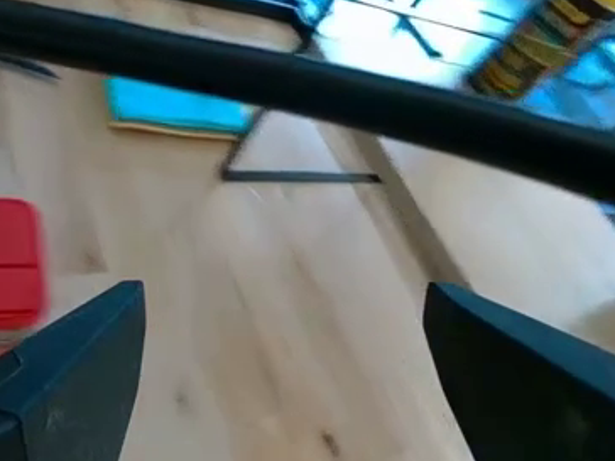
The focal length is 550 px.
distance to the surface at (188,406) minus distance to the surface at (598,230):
-3.3 in
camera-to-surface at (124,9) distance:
20.5 in
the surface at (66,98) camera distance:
16.1 in
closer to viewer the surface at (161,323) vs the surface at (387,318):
the surface at (161,323)
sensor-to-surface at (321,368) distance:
15.3 in
